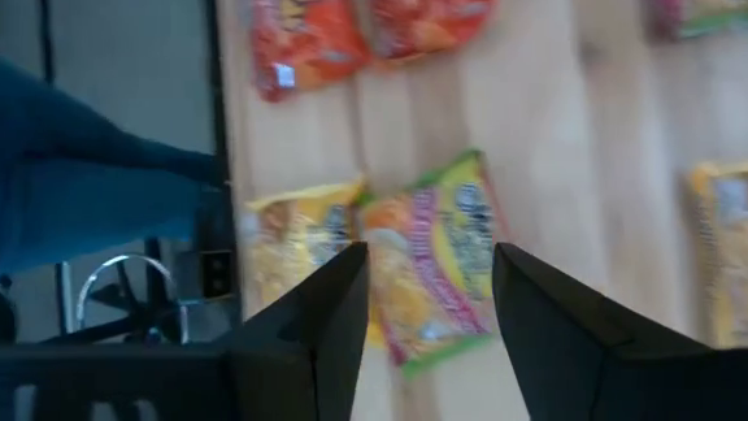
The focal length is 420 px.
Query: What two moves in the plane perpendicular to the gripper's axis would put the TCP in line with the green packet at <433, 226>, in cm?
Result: right 1.7 cm, down 7.7 cm
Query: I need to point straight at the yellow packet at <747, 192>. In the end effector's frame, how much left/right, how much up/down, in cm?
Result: right 19.8 cm, down 3.2 cm
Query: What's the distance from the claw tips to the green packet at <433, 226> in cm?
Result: approx. 19.6 cm
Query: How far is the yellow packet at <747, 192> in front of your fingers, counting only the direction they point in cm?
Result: approx. 13.3 cm
